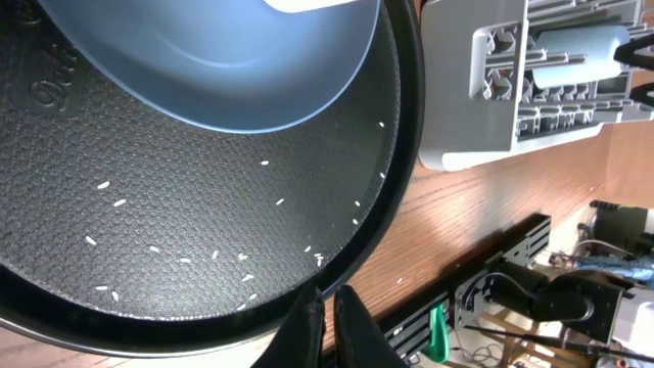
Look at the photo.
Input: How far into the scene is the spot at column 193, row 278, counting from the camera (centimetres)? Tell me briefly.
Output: Maybe 23.7 centimeters.
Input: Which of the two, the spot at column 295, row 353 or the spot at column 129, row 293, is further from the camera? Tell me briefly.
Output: The farther one is the spot at column 129, row 293.
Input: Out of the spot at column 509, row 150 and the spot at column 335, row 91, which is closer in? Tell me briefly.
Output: The spot at column 335, row 91 is nearer.
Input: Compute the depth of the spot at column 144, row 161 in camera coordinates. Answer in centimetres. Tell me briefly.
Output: Depth: 20.7 centimeters.
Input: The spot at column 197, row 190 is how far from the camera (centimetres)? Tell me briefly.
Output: About 23.0 centimeters.
